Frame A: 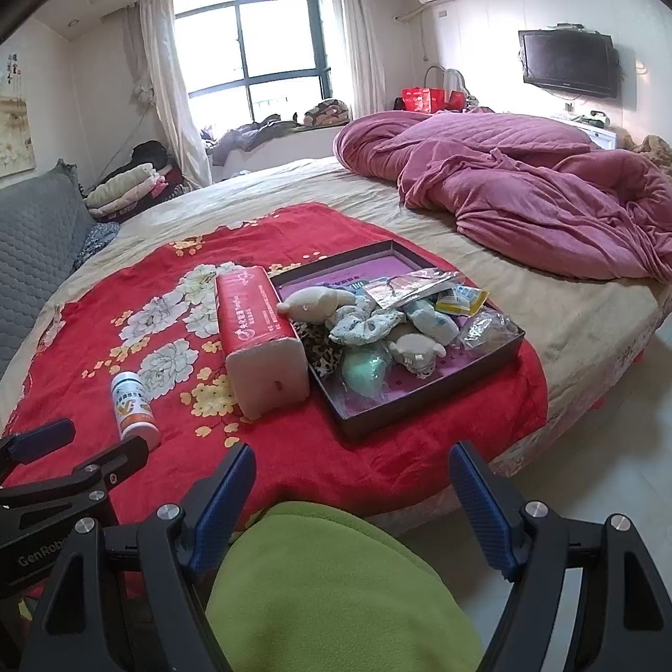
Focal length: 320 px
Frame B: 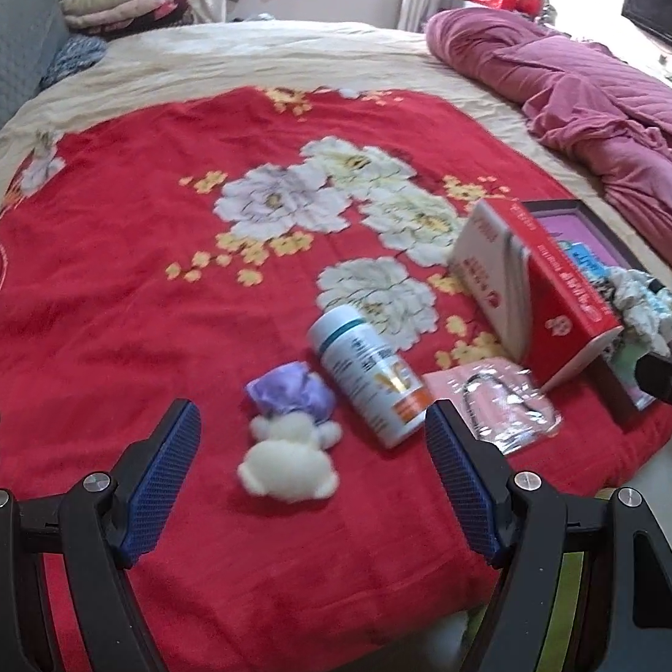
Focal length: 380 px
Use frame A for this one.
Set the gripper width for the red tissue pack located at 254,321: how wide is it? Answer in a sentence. Measured across, the red tissue pack located at 254,321 comes to 69mm.
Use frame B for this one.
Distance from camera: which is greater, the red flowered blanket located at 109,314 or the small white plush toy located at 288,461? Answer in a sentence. Of the red flowered blanket located at 109,314 and the small white plush toy located at 288,461, the more distant from the viewpoint is the red flowered blanket.
